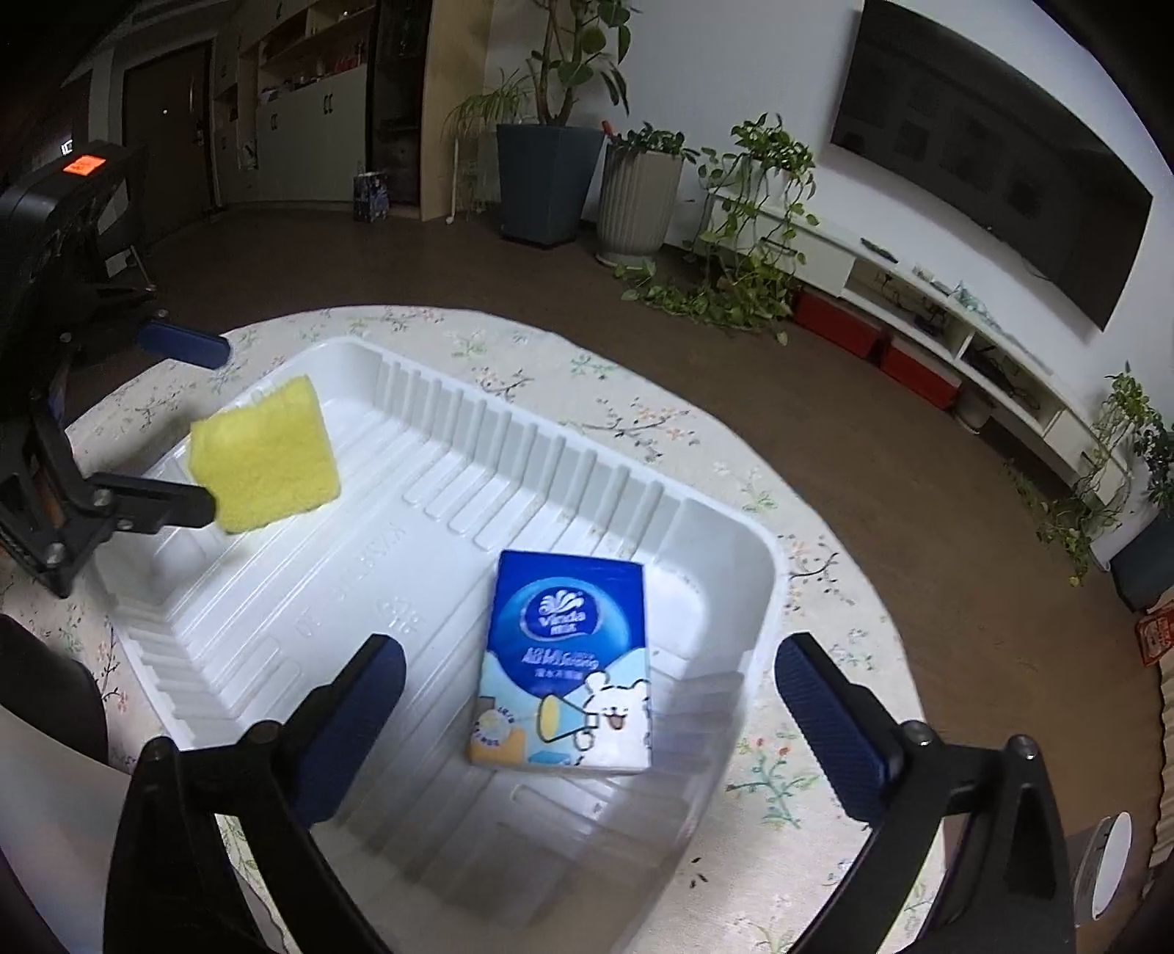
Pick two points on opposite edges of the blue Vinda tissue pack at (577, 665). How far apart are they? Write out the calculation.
Real size ≈ 5.1 cm
Edge pixels: (483, 655), (650, 674)
Apparent size = √((650 − 483)² + (674 − 655)²) = 168 px
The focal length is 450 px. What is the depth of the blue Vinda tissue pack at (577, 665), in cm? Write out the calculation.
Depth = focal length × real size ÷ apparent size = 450 × 5.1 ÷ 168 = 13.7 cm
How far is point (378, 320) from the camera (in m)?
0.29
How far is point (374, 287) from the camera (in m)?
1.30
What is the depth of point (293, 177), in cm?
192.0
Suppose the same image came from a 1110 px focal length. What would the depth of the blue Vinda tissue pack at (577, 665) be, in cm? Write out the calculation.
Depth = focal length × real size ÷ apparent size = 1110 × 5.1 ÷ 168 = 33.7 cm
